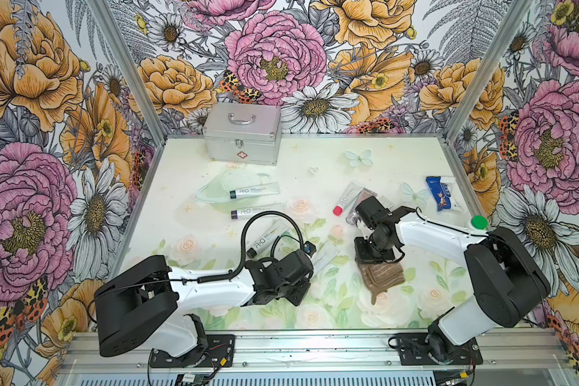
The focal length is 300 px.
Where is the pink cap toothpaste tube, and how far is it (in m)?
(354, 189), 1.066 m
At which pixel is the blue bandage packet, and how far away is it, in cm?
(441, 194), 101.9 cm
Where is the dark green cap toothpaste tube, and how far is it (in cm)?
(261, 190), 105.4 cm
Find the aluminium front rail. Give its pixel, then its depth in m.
(548, 368), 0.736 m
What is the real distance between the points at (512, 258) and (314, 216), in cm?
58.0
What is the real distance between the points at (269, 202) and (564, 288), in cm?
82.8
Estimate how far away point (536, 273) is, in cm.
47.1
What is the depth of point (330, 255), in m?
0.902
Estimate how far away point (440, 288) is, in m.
0.858
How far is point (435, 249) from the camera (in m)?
0.574
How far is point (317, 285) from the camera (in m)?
0.866
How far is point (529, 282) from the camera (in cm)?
46.9
